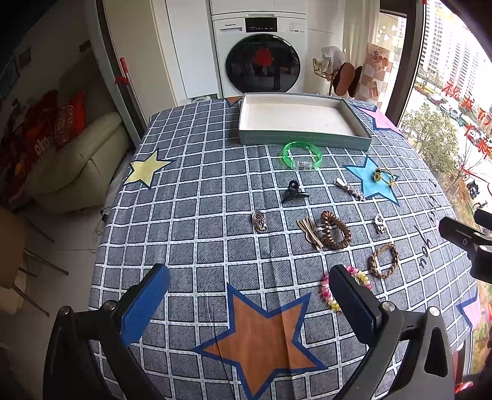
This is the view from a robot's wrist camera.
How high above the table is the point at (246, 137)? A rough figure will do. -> 0.02m
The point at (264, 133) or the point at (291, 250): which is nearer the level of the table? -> The point at (291, 250)
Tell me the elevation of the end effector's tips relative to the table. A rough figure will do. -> 0.11m
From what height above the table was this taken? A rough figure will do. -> 0.24m
